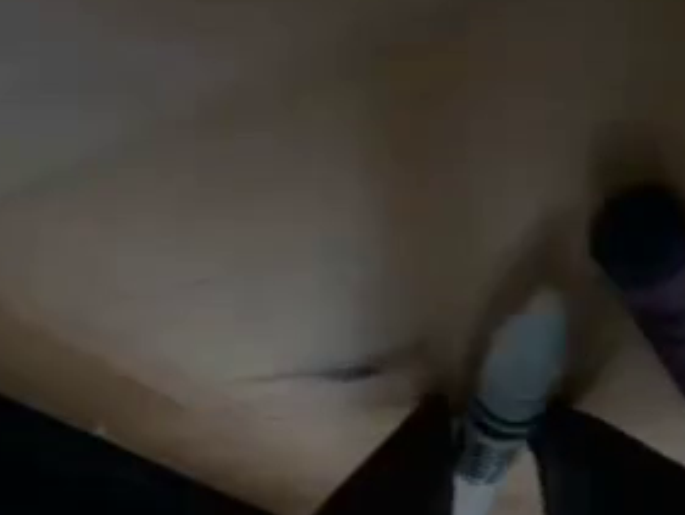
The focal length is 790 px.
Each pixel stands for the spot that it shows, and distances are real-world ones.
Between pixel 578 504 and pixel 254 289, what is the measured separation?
4.0cm

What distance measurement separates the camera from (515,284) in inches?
2.98

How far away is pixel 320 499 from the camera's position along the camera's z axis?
0.505 feet

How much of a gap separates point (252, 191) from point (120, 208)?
14 millimetres

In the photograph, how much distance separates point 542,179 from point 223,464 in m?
0.097

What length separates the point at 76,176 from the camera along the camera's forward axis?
0.071 meters

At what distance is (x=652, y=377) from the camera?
0.292 feet

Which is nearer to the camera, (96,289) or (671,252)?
(671,252)

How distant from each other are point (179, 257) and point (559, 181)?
39mm

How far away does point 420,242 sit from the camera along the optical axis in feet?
0.236

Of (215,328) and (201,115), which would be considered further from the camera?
(215,328)

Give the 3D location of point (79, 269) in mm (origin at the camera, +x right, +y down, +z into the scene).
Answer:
(-27, 1, 86)

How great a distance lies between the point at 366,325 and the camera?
0.088 meters

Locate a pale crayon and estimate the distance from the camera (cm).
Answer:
(505, 396), 9.7 cm

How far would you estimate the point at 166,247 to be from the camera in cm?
8.0

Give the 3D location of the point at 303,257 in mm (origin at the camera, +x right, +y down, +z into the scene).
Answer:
(-4, 0, 77)

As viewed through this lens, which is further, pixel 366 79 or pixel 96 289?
pixel 96 289

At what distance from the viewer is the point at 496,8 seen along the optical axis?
0.159ft
